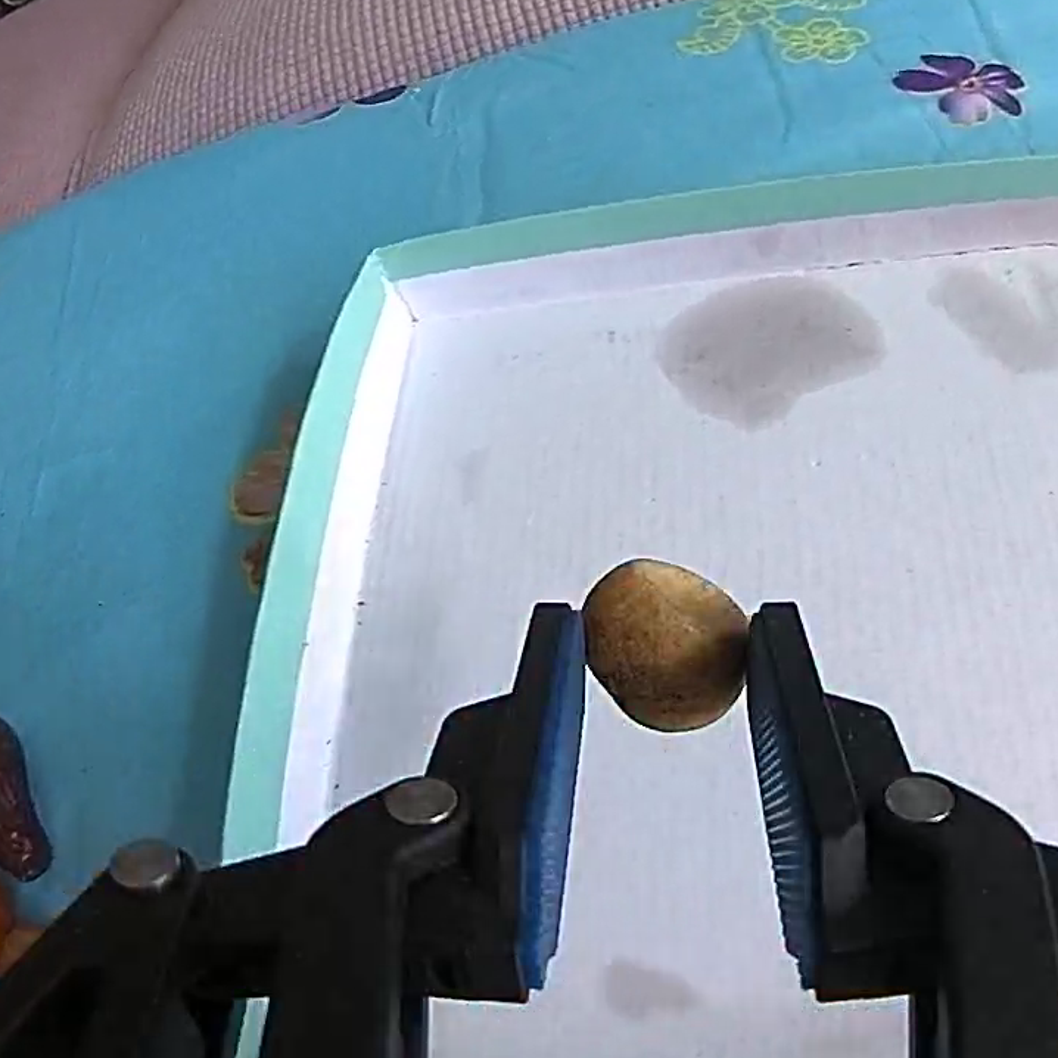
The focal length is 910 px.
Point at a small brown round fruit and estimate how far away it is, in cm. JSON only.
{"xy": [668, 643], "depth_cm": 11.8}
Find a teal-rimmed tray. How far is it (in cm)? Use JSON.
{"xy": [307, 551], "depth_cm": 20.9}
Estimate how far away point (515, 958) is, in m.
0.062
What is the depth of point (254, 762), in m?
0.172
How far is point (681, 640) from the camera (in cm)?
11.8
